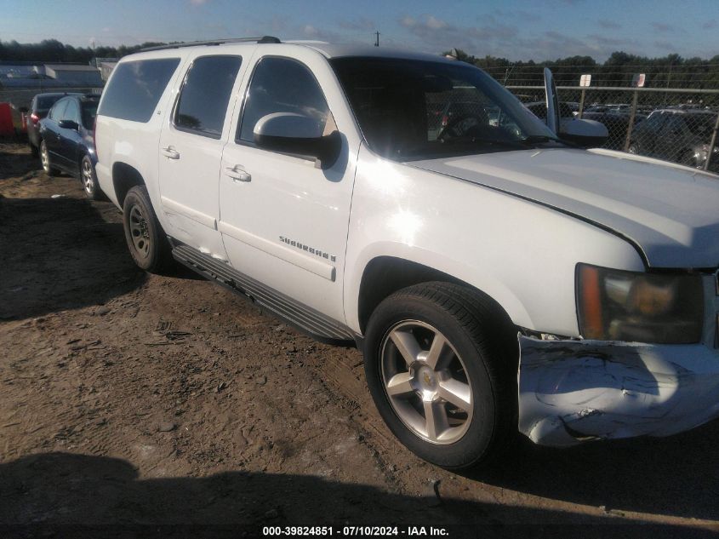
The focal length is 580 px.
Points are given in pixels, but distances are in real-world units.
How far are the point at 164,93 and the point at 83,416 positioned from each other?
8.66 ft

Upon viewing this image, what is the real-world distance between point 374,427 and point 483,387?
37.2 inches

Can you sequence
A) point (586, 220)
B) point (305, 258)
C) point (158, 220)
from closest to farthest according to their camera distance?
point (586, 220) < point (305, 258) < point (158, 220)

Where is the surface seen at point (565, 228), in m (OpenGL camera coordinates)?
(0.75, 0.15, -2.10)

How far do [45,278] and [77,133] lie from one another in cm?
516

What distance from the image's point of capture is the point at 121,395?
3318mm

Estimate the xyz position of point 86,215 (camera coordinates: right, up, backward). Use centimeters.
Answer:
(-376, 75, -797)

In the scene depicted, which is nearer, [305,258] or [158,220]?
[305,258]

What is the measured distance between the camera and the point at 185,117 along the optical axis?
4266 mm

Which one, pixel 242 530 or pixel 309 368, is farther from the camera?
pixel 309 368

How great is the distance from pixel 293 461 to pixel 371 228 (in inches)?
46.3

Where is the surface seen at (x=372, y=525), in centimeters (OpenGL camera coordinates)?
(5, -105, -237)

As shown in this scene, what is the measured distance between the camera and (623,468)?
2.76 meters

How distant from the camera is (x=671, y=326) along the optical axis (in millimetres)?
2072

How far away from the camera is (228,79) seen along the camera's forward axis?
3865mm

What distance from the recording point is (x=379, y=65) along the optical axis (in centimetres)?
337

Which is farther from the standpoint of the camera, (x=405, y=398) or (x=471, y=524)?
(x=405, y=398)

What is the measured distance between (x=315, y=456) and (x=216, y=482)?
48 cm

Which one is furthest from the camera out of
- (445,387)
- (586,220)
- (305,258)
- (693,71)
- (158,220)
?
(693,71)

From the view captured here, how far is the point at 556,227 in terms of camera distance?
2115mm

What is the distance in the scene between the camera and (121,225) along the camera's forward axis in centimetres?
739

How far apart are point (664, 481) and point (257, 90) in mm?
3069

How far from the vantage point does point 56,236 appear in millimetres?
6824
